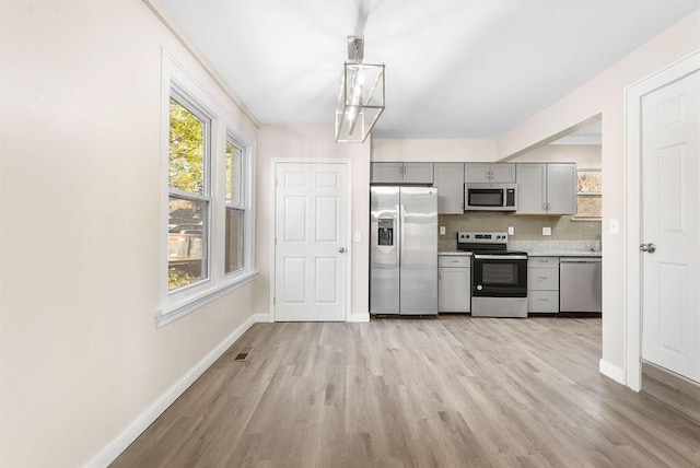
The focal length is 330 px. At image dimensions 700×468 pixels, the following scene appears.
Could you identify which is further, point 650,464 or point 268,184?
point 268,184

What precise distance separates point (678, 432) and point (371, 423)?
1.75 m

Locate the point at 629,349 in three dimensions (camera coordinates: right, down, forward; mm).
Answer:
(2055, 849, 2455)

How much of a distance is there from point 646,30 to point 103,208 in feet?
11.1

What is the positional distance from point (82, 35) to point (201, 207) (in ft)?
5.12

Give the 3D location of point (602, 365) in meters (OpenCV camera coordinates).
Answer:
(2.06, 1.08, 2.72)

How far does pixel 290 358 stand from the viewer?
2.99 metres

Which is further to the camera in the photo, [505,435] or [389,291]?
[389,291]

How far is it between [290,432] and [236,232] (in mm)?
2472

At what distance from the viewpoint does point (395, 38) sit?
2273 millimetres

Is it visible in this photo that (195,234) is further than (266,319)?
No

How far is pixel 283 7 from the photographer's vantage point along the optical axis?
1.96 m

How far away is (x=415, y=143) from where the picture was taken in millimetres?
4809

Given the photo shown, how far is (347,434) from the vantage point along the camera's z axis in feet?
6.09

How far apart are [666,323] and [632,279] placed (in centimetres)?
35

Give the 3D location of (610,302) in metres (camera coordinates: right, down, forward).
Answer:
(2.09, 0.55, 2.67)

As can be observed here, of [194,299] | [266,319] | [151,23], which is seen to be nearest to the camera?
[151,23]

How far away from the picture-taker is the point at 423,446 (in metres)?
1.76

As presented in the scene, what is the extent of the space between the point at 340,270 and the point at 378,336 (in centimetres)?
97

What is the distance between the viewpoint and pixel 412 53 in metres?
2.46

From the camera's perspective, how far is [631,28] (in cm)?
216

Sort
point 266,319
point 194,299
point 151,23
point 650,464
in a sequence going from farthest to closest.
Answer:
point 266,319
point 194,299
point 151,23
point 650,464

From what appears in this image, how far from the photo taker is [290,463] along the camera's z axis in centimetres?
163
